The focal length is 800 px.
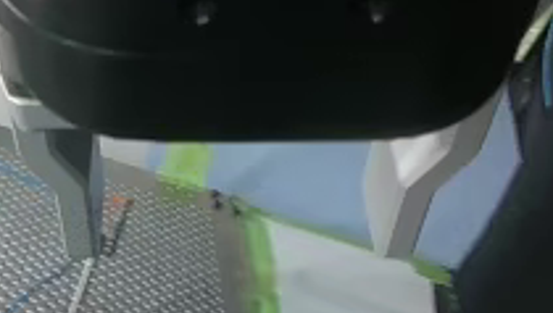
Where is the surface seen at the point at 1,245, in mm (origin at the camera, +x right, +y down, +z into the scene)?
(-292, 94, 820)

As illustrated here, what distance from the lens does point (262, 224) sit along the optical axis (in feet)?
3.647

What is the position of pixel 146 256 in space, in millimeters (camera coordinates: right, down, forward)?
(-151, 116, 917)

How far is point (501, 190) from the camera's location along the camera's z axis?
142.3 centimetres

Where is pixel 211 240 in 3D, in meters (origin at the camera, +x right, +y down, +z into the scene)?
(-0.081, 0.107, 1.014)

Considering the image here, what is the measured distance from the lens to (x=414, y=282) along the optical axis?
1.166 meters

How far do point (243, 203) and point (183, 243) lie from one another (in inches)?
7.12

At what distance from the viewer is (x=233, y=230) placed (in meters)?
1.059

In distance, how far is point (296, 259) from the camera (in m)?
1.067

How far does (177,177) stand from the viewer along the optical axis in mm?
1134

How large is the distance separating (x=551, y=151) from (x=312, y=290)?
0.371 meters

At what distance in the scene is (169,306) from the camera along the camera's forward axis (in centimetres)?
85.0

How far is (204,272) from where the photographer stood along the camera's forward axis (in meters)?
0.939

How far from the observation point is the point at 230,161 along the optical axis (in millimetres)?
1337
